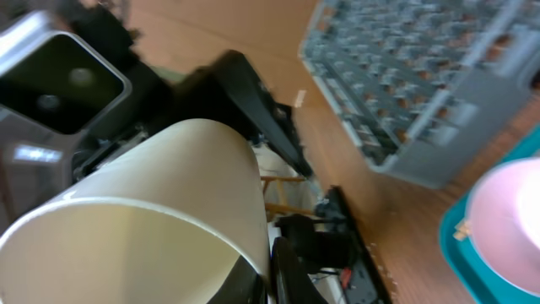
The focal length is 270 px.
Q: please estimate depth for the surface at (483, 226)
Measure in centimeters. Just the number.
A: 28.4
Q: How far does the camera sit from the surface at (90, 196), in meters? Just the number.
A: 0.063
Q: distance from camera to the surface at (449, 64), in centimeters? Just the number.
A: 40.5
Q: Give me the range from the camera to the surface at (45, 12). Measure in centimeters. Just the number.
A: 11.1
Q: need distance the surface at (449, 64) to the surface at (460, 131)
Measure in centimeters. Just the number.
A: 13.7
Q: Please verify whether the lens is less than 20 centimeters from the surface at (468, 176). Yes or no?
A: No.
